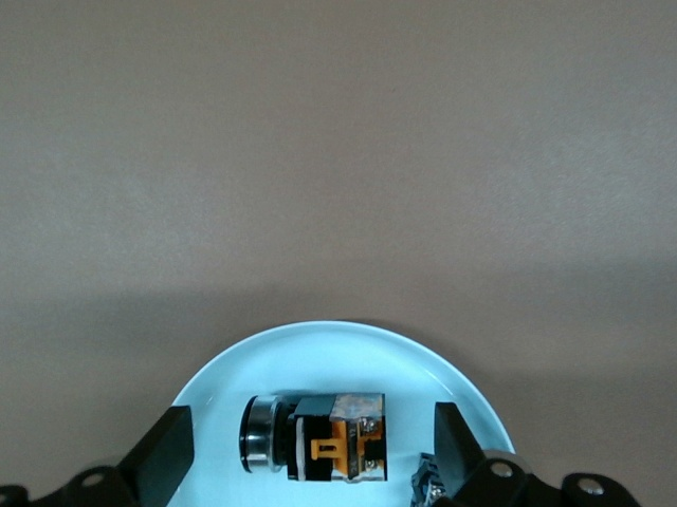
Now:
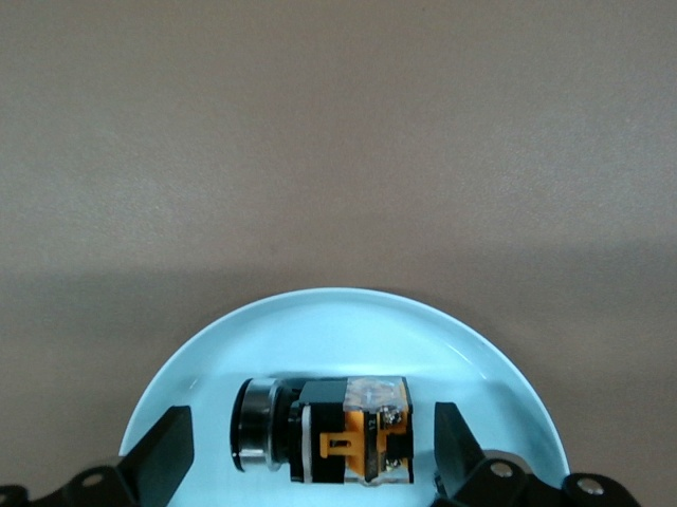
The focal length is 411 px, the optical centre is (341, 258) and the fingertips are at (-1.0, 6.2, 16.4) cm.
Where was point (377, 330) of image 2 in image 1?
[360, 354]
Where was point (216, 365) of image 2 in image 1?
[228, 385]
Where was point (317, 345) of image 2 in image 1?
[312, 368]
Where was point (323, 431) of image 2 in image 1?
[313, 438]
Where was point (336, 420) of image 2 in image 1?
[324, 429]
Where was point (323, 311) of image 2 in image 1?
[316, 339]
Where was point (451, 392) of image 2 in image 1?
[421, 406]
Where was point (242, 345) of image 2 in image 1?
[250, 369]
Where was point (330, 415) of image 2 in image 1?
[319, 425]
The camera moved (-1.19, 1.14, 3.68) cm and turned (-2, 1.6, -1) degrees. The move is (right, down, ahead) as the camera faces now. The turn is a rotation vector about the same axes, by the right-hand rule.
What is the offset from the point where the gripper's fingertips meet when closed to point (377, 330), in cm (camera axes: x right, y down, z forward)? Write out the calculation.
In image 1: (360, 354)
Lens distortion: small
With the camera's turn undone = (360, 354) rotated by (2, -1.6, 1) degrees = (347, 339)
Disparity in x = 347 - 377 = -30 px
Pixels from centre = 347 - 341 = 6 px
Depth = (focal length × move right - pixels from centre × move ahead) / disparity = (411 × (-1.19) - 6 × 3.68) / (-30) = (-489.09 - 22.08) / (-30) = -511.17 / (-30) = 17.0 cm
Right of the camera = (x - centre x) × depth / focal length = (377 - 341) × 17.0 / 411 = 1.5 cm
Down from the camera = (y - centre y) × depth / focal length = (330 - 258) × 17.0 / 411 = 3.0 cm
From the fingertips = (right, down, depth) - fingertips = (1.5, 3.0, 17.0) - (-1.0, 6.2, 16.4) = (2.5, -3.2, 0.6) cm
If I closed now, would that point be between the fingertips? no
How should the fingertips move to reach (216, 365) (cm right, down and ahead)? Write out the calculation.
In image 1: (228, 385)
Lens distortion: small
With the camera's turn undone = (228, 385) rotated by (2, -1.6, 1) degrees = (215, 368)
Disparity in y = 368 - 365 = 3 px, too small to triangulate
Depth ≈ 17.5 cm
Right of the camera = (x - centre x) × depth / focal length = (216 - 341) × 17.5 / 411 = -5.3 cm
Down from the camera = (y - centre y) × depth / focal length = (365 - 258) × 17.5 / 411 = 4.6 cm
From the fingertips = (right, down, depth) - fingertips = (-5.3, 4.6, 17.5) - (-1.0, 6.2, 16.4) = (-4.3, -1.6, 1.1) cm
If I closed now, would that point be between the fingertips? maybe
